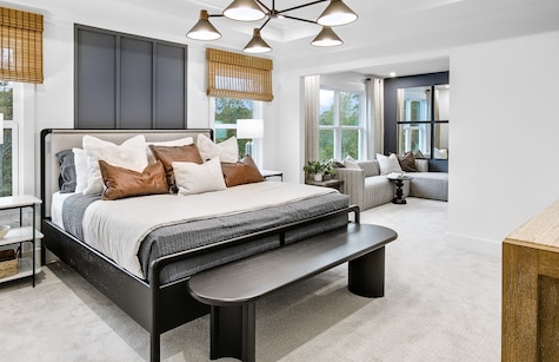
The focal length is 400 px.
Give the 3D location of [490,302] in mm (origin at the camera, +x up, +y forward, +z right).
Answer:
(-899, 3129, 1560)

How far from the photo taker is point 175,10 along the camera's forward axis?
154 inches

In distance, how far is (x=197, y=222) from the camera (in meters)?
2.46

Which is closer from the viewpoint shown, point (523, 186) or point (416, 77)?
point (523, 186)

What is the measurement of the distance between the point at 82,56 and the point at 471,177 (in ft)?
14.0

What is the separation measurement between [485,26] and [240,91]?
2.95m

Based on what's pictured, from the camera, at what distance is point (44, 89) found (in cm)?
362

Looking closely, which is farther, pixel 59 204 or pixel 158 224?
pixel 59 204

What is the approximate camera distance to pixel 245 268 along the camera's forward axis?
2.36 m

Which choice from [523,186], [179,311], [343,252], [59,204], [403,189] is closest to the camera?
[179,311]

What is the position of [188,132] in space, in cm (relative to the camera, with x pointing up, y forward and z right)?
(59, 474, -111)

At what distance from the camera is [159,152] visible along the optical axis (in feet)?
12.6

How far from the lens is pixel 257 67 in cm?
567

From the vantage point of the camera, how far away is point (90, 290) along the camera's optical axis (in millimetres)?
3141

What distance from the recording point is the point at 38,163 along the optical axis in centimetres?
364

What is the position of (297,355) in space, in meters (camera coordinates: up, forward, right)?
(-0.99, 2.32, 0.09)

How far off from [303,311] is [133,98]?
2.90 m

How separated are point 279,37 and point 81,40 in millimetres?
2369

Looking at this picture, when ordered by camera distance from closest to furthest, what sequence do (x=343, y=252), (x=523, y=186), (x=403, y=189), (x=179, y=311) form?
(x=179, y=311), (x=343, y=252), (x=523, y=186), (x=403, y=189)

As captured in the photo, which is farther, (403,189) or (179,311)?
(403,189)

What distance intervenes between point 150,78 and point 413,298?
137 inches

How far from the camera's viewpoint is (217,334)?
2247mm

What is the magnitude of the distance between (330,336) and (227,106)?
374 cm
